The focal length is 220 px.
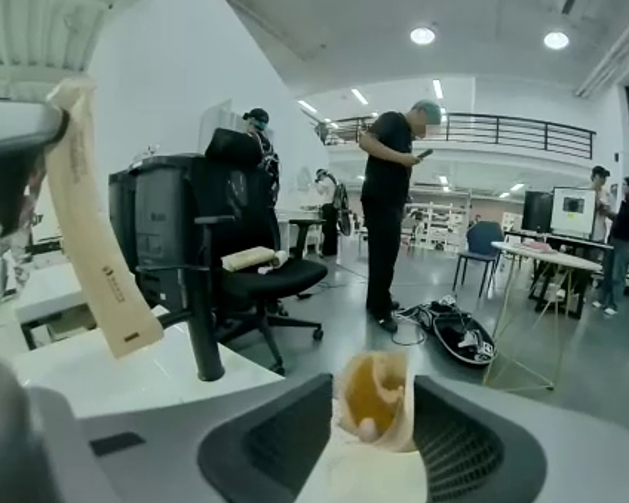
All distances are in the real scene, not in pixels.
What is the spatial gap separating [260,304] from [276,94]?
3.378 metres

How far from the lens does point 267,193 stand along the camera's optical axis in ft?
4.720

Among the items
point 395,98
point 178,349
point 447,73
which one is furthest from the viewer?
point 395,98

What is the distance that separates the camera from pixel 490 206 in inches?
209.82

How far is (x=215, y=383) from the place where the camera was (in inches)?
13.04

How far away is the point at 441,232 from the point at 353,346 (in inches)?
208.50

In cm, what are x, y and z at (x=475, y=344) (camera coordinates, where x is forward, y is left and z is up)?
(88.7, -80.8, -48.7)

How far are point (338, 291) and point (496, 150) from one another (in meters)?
5.028

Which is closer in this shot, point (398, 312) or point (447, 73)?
point (398, 312)

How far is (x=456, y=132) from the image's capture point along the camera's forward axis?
4.679m

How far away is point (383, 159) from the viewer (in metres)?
1.268

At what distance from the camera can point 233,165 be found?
129.6 cm

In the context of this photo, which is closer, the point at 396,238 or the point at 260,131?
the point at 396,238

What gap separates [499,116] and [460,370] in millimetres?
6072

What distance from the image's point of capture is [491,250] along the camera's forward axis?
1.938 metres

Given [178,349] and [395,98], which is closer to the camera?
[178,349]

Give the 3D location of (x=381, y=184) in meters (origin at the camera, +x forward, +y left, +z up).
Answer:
(1.329, -0.408, 0.426)

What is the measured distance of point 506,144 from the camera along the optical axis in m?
3.722

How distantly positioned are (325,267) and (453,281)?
2138mm

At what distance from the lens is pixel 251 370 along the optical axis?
0.366 meters

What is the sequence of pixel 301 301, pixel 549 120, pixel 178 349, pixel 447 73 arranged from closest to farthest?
pixel 178 349 < pixel 301 301 < pixel 549 120 < pixel 447 73

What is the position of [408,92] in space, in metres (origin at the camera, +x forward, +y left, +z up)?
(5.920, -2.704, 5.181)

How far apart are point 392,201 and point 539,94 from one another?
6.272 m
